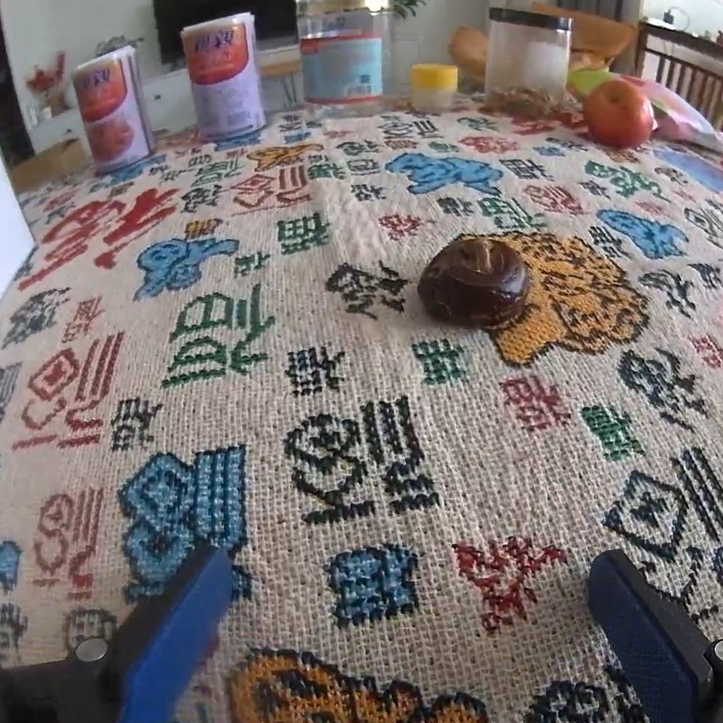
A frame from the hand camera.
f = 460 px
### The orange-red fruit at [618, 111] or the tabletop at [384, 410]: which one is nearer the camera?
The tabletop.

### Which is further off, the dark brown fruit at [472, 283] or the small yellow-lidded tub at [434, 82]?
The small yellow-lidded tub.

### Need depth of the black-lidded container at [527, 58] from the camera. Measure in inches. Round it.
13 in.

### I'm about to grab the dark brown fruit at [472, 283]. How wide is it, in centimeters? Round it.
4 cm.

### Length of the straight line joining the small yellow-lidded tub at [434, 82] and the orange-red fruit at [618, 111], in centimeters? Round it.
17 cm.

